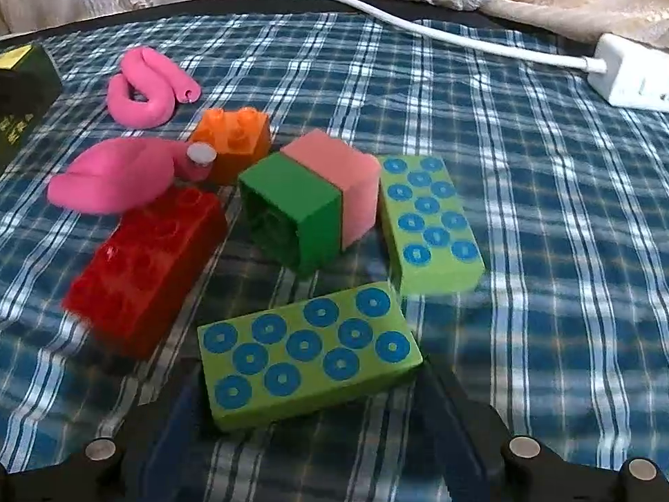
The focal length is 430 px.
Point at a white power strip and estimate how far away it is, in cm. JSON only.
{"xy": [645, 77], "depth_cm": 20.8}
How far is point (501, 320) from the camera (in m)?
0.13
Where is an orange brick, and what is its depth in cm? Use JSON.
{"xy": [238, 136], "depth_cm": 16.9}
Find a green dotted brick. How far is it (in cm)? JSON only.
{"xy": [334, 348], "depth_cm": 11.4}
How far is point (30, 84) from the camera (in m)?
0.14
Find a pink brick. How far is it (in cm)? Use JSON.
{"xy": [353, 171], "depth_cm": 13.9}
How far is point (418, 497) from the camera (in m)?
0.10
